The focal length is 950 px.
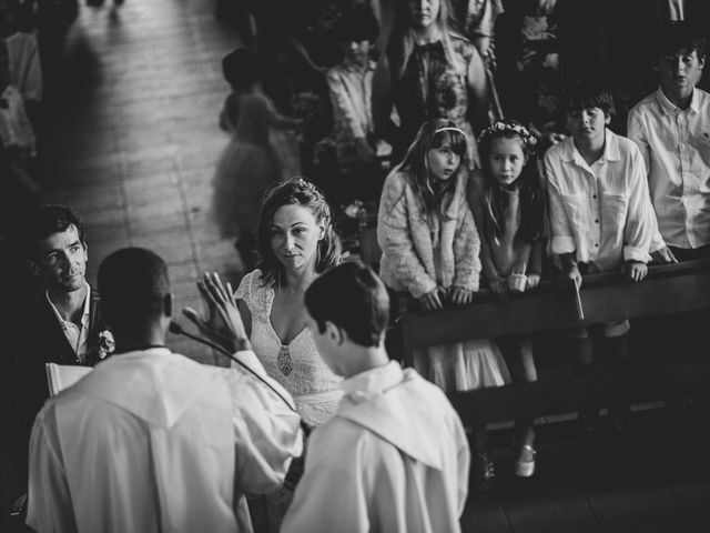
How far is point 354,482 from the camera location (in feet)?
8.11

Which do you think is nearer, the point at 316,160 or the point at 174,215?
the point at 316,160

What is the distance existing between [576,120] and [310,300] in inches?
84.7

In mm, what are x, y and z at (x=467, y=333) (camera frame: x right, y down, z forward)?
(483, 288, 4059)

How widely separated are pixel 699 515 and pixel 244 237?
4.04 m

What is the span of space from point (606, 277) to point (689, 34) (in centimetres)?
133

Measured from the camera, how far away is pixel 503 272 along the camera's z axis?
4.27 m

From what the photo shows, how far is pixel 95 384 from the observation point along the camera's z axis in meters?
2.61

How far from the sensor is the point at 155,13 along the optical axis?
12.3m

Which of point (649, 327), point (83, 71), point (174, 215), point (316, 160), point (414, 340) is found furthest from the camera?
point (83, 71)

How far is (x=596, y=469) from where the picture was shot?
4227 millimetres

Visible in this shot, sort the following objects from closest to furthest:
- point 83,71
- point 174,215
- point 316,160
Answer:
1. point 316,160
2. point 174,215
3. point 83,71

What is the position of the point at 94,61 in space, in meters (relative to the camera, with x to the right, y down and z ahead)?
(-3.06, -2.41, 11.15)

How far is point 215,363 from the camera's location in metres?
5.80

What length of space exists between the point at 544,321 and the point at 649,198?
2.83 ft

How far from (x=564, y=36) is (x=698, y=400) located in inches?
91.1

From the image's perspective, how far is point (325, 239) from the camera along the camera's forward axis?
12.3 ft

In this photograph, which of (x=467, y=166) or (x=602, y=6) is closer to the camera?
(x=467, y=166)

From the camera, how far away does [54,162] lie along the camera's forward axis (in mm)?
8891

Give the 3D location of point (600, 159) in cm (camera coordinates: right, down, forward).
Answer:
(113, -49, 435)

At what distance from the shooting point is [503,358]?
4340 mm

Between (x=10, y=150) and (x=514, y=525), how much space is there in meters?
5.92

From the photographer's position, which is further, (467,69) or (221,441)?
(467,69)
